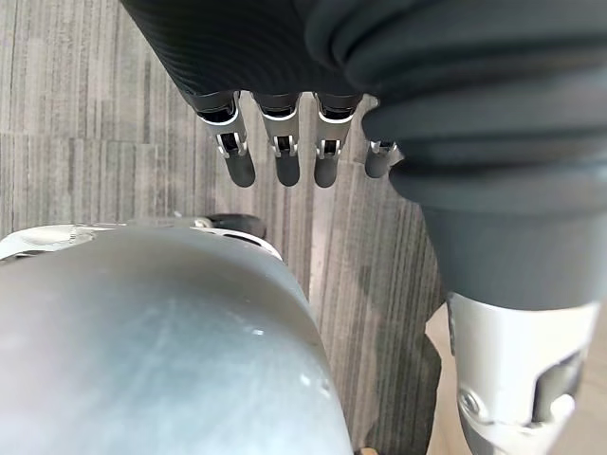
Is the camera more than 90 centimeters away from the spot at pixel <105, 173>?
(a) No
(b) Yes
a
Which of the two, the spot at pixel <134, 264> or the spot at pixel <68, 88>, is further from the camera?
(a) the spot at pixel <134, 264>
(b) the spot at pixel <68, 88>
b
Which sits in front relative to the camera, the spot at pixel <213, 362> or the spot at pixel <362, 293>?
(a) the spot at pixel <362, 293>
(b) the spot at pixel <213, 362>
b
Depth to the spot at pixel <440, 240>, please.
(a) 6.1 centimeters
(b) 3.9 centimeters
a
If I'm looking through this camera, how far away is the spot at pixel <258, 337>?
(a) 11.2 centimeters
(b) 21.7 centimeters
a
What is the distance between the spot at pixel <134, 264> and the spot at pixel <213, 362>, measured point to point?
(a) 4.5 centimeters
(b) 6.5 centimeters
b
